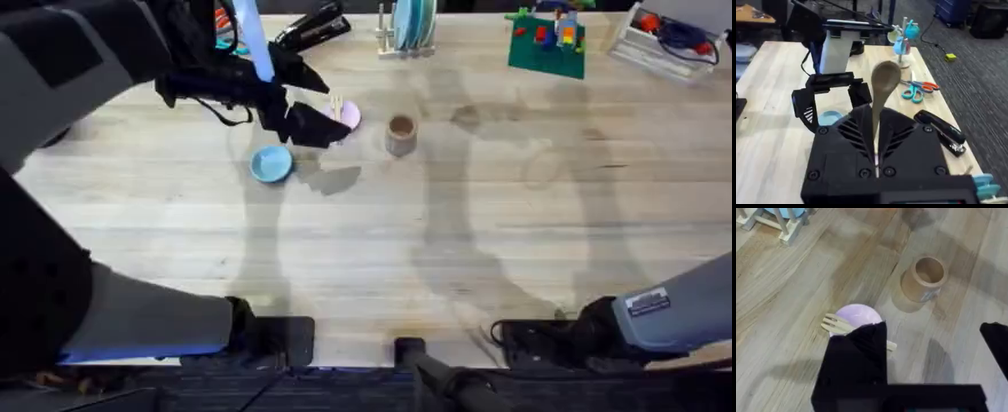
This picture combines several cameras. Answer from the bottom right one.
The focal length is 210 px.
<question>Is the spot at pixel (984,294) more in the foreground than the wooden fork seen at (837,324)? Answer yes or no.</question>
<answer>no</answer>
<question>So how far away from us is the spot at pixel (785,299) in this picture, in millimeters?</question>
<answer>320</answer>
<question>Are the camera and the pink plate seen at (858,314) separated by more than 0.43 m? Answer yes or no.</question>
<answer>no</answer>
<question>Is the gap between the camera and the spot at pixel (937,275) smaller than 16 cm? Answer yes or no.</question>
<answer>no</answer>
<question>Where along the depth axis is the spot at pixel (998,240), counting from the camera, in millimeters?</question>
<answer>414</answer>
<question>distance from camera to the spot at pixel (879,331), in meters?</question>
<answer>0.180</answer>
